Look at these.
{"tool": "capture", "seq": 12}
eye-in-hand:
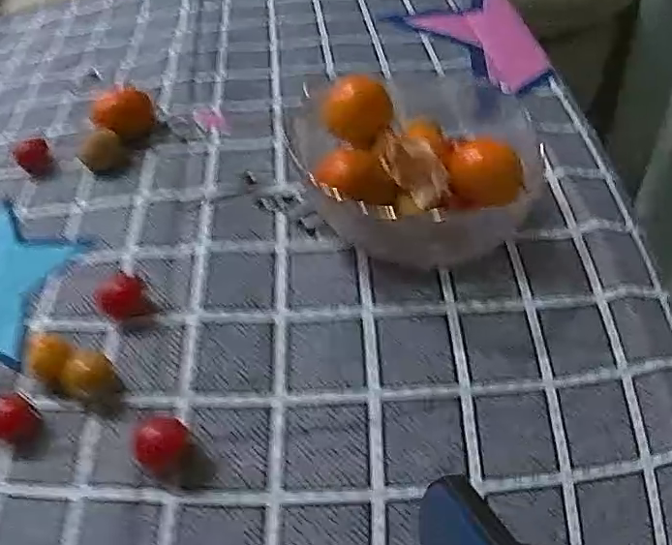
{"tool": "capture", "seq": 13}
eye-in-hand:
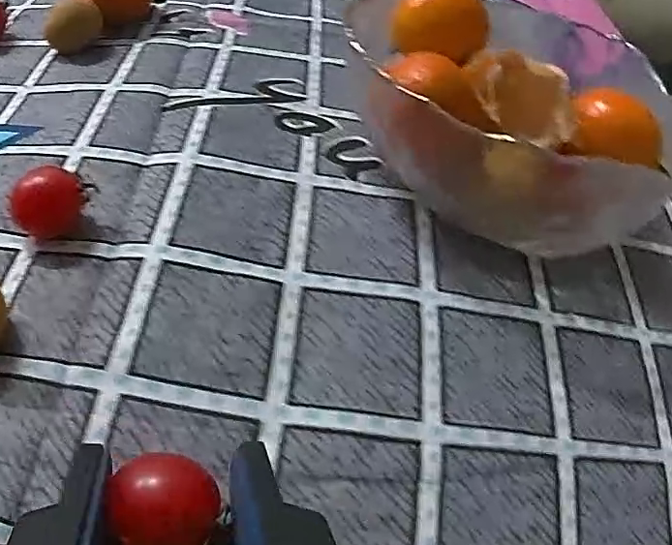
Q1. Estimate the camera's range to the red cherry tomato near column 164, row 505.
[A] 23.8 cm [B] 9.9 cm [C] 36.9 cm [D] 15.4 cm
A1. B

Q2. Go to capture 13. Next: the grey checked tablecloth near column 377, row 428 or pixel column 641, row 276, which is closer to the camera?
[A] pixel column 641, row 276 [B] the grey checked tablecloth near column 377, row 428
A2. B

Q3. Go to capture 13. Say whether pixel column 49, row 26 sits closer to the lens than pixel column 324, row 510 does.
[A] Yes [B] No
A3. B

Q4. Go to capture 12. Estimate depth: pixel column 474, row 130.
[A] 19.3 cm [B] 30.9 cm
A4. B

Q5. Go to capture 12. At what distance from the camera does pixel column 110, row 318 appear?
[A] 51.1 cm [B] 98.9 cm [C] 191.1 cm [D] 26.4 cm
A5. D

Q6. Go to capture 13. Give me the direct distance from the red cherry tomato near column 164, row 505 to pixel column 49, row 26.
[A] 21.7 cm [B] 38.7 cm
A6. A

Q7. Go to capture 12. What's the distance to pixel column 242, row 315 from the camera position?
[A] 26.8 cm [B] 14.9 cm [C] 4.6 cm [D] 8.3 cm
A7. A

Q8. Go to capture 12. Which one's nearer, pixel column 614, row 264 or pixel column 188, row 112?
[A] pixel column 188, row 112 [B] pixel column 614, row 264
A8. B

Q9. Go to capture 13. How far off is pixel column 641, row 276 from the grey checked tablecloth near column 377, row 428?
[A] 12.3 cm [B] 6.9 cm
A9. A

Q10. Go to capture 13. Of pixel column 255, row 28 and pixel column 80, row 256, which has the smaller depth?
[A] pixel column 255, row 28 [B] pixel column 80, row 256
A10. B

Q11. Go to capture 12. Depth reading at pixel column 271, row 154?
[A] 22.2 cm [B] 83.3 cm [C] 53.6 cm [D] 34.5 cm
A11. D

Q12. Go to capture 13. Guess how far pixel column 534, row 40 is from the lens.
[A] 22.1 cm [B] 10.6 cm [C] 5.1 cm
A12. A

